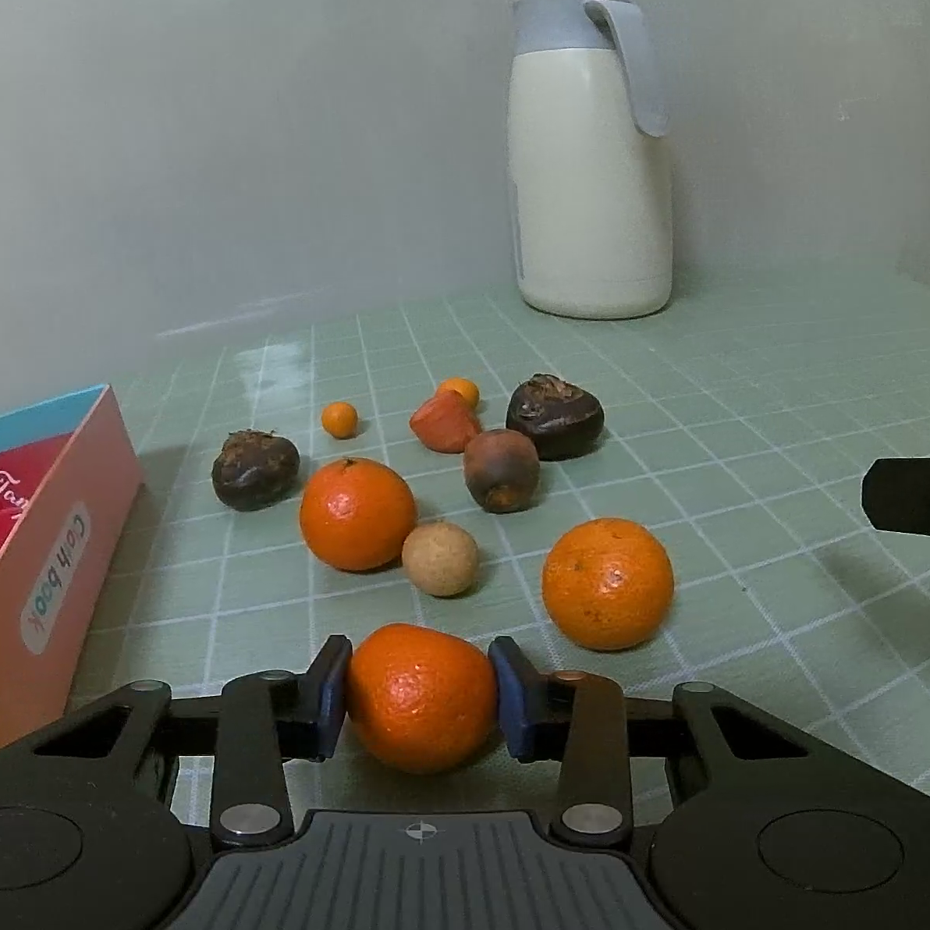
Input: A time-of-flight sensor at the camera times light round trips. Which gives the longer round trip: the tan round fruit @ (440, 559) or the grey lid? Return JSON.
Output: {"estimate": "the grey lid"}
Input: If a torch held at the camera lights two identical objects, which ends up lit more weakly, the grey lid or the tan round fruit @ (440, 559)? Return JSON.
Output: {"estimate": "the grey lid"}
